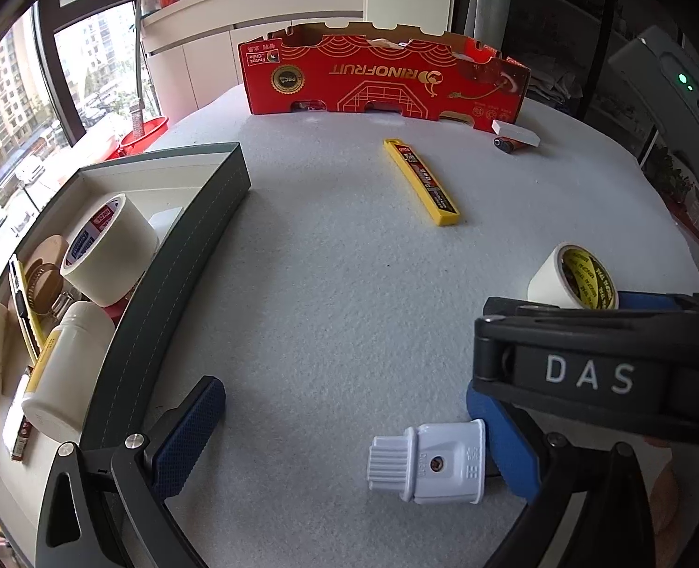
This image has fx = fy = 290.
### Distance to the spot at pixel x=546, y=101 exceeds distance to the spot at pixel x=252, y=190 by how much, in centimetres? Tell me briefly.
46.2 cm more distance.

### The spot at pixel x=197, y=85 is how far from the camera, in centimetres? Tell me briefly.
Estimated at 99.7 cm.

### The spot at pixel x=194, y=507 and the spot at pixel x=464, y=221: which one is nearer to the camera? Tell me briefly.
the spot at pixel x=194, y=507

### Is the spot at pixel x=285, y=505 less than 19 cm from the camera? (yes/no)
Yes

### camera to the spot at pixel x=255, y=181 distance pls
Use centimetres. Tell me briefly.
18.9 cm from the camera.

